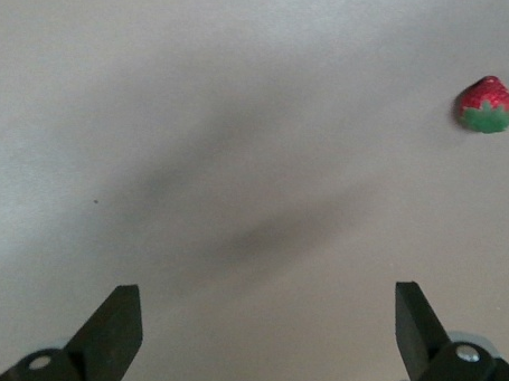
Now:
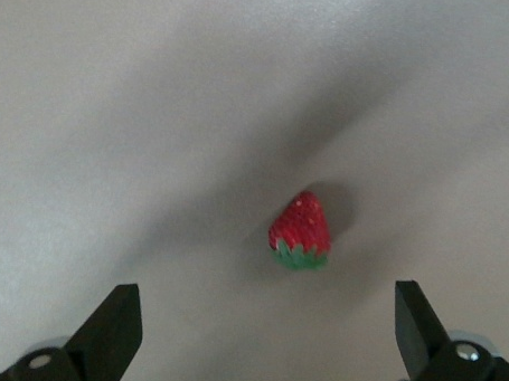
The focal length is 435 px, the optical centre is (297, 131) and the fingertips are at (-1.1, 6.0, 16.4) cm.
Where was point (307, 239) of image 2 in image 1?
[506, 101]
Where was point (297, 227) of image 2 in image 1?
[497, 93]
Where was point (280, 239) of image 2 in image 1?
[484, 101]
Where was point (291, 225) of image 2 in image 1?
[493, 91]
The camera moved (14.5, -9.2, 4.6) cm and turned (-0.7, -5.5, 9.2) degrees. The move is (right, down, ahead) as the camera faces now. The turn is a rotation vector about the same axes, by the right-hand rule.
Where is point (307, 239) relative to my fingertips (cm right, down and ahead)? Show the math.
Same point in image 1: (506, 101)
Lens distortion: small
With the camera's turn undone = (506, 101) rotated by (0.7, 5.5, -9.2) degrees = (552, 56)
Parallax in x = 552 - 307 = 245 px
Pixels from centre = 552 - 297 = 255 px
Depth = (focal length * move right - pixels from centre * move ahead) / parallax = (435 * 14.5 - 255 * 4.6) / 245 = (6307.5 - 1173) / 245 = 5134.5 / 245 = 21.0 cm
Right of the camera = (x - centre x) * depth / focal length = (307 - 297) * 21.0 / 435 = 0.5 cm
Down from the camera = (y - centre y) * depth / focal length = (239 - 131) * 21.0 / 435 = 5.2 cm
From the fingertips = (right, down, depth) - fingertips = (0.5, 5.2, 21.0) - (-1.1, 6.0, 16.4) = (1.6, -0.8, 4.6) cm
Between the fingers? no
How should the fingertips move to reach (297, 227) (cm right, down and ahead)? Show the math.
Same point in image 1: (497, 93)
Lens distortion: small
With the camera's turn undone = (497, 93) rotated by (0.7, 5.5, -9.2) degrees = (541, 49)
Parallax in x = 541 - 297 = 244 px
Pixels from centre = 541 - 297 = 244 px
Depth = (focal length * move right - pixels from centre * move ahead) / parallax = (435 * 14.5 - 244 * 4.6) / 244 = (6307.5 - 1122.4) / 244 = 5185.1 / 244 = 21.3 cm
Right of the camera = (x - centre x) * depth / focal length = (297 - 297) * 21.3 / 435 = 0.0 cm
Down from the camera = (y - centre y) * depth / focal length = (227 - 131) * 21.3 / 435 = 4.7 cm
From the fingertips = (right, down, depth) - fingertips = (0.0, 4.7, 21.3) - (-1.1, 6.0, 16.4) = (1.1, -1.3, 4.9) cm
Between the fingers? no
